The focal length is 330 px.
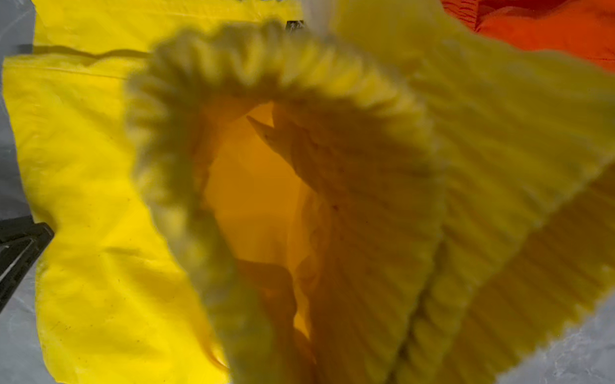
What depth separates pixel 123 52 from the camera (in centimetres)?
31.9

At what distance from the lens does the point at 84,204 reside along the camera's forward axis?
0.336m

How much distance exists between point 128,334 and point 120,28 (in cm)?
26.7

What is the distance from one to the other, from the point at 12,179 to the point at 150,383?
22.8 cm

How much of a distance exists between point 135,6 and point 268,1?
0.115 metres

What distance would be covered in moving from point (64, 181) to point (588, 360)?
531mm

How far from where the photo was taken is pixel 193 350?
0.329 m

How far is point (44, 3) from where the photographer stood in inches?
12.65

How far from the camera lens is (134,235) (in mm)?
336

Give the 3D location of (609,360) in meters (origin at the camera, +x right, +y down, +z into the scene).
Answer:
(0.300, 0.157, 0.293)

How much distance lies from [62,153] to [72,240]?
0.078m

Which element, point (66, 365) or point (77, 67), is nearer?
point (77, 67)

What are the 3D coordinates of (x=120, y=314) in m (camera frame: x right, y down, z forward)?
(-0.181, 0.114, 0.339)

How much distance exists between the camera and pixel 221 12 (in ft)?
1.008

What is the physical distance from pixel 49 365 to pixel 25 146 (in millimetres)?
201

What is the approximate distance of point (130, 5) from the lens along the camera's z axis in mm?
314

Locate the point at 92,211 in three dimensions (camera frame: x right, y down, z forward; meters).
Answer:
(-0.202, 0.018, 0.337)

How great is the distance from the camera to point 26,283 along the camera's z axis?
1.168 ft

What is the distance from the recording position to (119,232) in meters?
0.337
